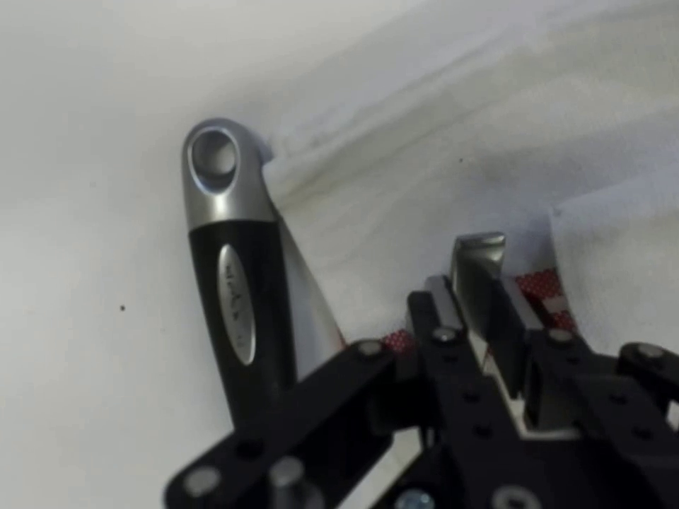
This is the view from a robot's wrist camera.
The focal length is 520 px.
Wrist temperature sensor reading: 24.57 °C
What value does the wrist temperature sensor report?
24.57 °C
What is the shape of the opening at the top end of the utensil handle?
The opening is rounded, close to an oval.
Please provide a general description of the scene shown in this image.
A black robotic gripper reaches over a pale surface on which white fabric is laid, with some red patterned material visible near the jaws. A utensil handle in black and silver lies to the left of the fabric. A shiny metal piece is visible between the jaws of the gripper.
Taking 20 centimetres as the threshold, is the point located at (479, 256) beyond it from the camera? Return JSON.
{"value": false}
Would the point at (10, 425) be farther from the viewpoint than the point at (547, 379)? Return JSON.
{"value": true}
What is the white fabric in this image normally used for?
Fabric of this kind is normally used for wiping or drying things.
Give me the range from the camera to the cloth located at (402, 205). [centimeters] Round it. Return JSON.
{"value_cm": 18}
